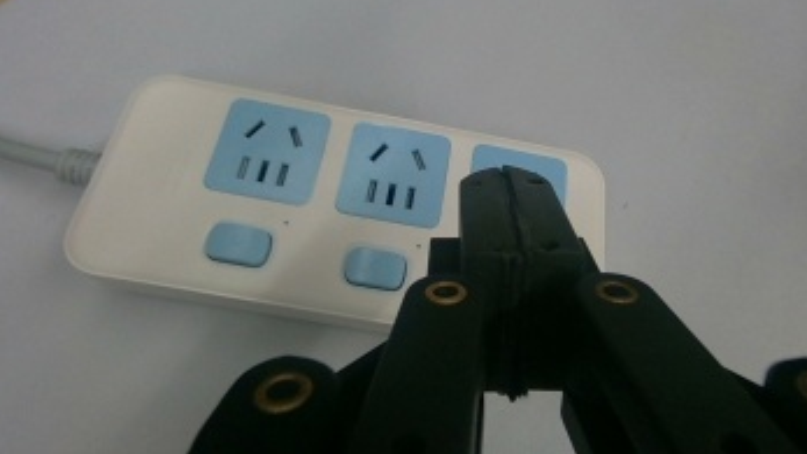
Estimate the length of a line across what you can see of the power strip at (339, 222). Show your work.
Actual span ≈ 7.0 cm
Edges: (322, 319), (359, 113)
Apparent span = sqrt((359 - 322)^2 + (319 - 113)^2) = 209 px
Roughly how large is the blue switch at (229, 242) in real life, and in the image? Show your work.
Actual span ≈ 1.8 cm
Edges: (209, 238), (268, 250)
Apparent span = sqrt((268 - 209)^2 + (250 - 238)^2) = 60 px
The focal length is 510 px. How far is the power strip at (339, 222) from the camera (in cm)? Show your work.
Distance = focal length * actual span / apparent span = 510 * 7.0 / 209 = 17.1 cm
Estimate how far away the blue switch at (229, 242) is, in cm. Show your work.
Distance = focal length * actual span / apparent span = 510 * 1.8 / 60 = 15.3 cm
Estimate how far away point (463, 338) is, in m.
0.06
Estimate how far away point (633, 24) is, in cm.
25.3
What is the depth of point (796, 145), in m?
0.24
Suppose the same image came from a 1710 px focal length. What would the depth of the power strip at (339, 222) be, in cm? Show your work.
Distance = focal length * actual span / apparent span = 1710 * 7.0 / 209 = 57.3 cm
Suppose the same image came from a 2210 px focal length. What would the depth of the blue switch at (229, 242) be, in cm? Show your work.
Distance = focal length * actual span / apparent span = 2210 * 1.8 / 60 = 66.3 cm
